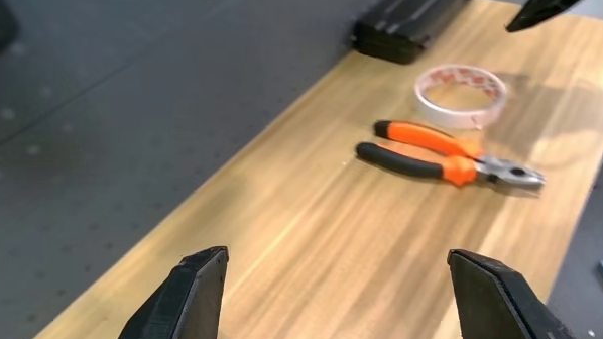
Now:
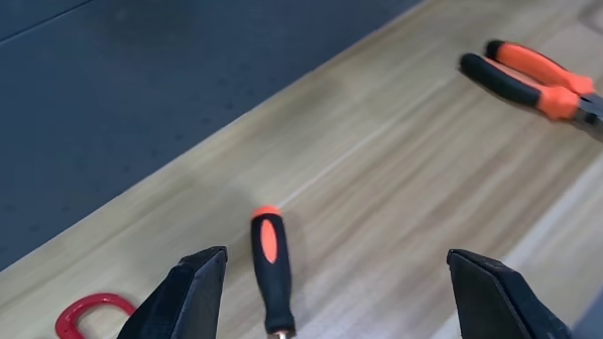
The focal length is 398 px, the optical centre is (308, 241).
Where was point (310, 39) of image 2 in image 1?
[209, 144]
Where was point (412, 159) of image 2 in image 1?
[328, 251]
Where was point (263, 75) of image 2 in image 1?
[167, 188]
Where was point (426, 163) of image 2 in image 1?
[341, 253]
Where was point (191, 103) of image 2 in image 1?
[91, 235]
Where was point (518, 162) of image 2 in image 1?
[427, 236]
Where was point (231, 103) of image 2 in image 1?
[137, 222]
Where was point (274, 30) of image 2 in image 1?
[169, 146]
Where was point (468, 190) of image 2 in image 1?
[385, 274]
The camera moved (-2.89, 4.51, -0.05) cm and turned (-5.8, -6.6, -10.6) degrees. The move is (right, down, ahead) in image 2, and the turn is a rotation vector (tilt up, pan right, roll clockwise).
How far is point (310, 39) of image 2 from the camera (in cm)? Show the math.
In image 1: (209, 144)
Lens distortion: small
With the camera's turn undone = (209, 144) rotated by (5.8, 6.6, 10.6) degrees = (277, 90)
Parallax in y = 90 - 39 = 51 px
Pixels from centre = 90 - 241 = -151 px
Depth = (focal length * move down - pixels from centre * move ahead) / parallax = (398 * 4.51 - (-151) * (-0.05)) / 51 = (1794.98 - 7.55) / 51 = 1787.43 / 51 = 35.0 cm
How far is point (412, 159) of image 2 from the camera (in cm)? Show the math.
In image 1: (328, 251)
Lens distortion: small
With the camera's turn undone = (328, 251) rotated by (5.8, 6.6, 10.6) degrees = (376, 219)
Parallax in y = 219 - 159 = 60 px
Pixels from centre = 219 - 241 = -22 px
Depth = (focal length * move down - pixels from centre * move ahead) / parallax = (398 * 4.51 - (-22) * (-0.05)) / 60 = (1794.98 - 1.1) / 60 = 1793.88 / 60 = 29.9 cm
